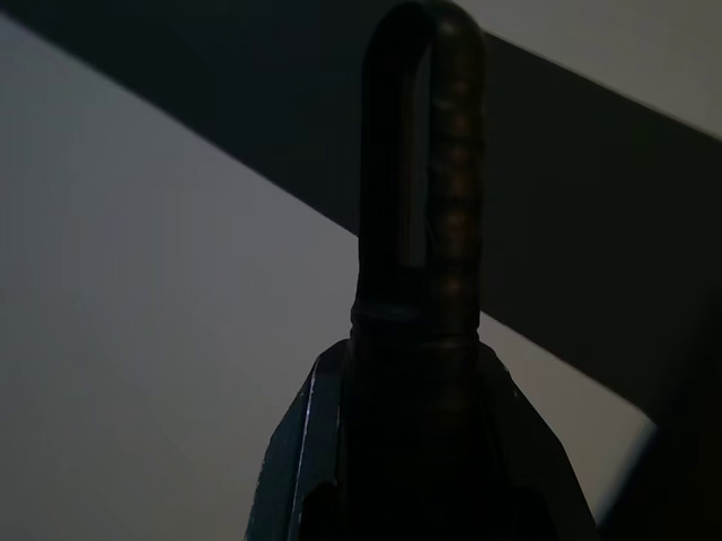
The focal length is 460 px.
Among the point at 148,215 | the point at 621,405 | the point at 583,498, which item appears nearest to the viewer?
the point at 583,498

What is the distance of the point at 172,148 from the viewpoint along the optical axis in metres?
0.41

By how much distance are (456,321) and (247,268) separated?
0.32m

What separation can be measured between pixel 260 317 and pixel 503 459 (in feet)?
1.03

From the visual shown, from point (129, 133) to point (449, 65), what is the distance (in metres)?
0.43

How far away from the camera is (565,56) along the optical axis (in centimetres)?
35.8

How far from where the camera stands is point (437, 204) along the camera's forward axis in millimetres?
67

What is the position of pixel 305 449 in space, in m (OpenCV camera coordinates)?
(-0.008, 0.027, 0.067)

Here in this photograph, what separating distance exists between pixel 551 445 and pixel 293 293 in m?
0.30

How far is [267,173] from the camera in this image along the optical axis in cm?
38.7

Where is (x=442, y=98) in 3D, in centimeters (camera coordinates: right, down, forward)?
(1.2, -2.4, 6.5)

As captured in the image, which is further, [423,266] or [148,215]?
[148,215]

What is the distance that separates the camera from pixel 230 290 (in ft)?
1.22

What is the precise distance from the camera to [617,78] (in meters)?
0.35

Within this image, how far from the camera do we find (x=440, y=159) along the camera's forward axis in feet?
0.22

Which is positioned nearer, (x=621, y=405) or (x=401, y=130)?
(x=401, y=130)

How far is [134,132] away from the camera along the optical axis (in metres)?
0.42

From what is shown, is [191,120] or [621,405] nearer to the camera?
[621,405]

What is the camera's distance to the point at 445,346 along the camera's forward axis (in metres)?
0.07

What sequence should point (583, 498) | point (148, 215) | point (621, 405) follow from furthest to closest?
point (148, 215)
point (621, 405)
point (583, 498)

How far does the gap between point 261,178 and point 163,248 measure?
0.10m

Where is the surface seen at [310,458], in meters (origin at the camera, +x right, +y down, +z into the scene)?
(-0.007, 0.028, 0.066)

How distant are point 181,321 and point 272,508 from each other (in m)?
0.34
